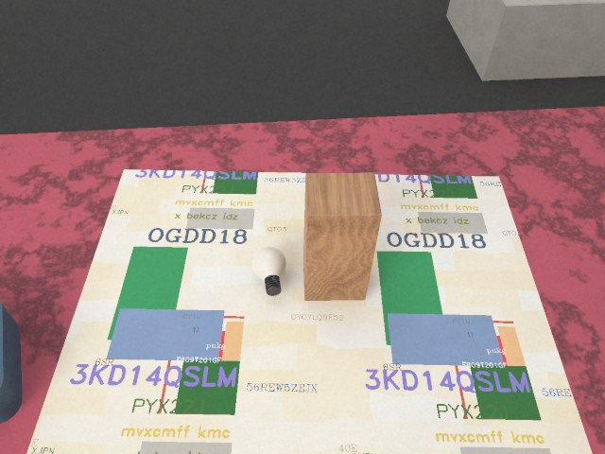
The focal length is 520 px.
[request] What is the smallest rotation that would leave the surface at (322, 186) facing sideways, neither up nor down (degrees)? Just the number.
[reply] 90
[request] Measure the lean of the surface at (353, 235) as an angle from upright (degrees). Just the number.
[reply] 0
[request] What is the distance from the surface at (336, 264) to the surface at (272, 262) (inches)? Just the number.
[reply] 2.2
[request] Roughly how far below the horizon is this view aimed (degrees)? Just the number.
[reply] 49
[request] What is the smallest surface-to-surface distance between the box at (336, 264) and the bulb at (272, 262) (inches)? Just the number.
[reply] 0.6
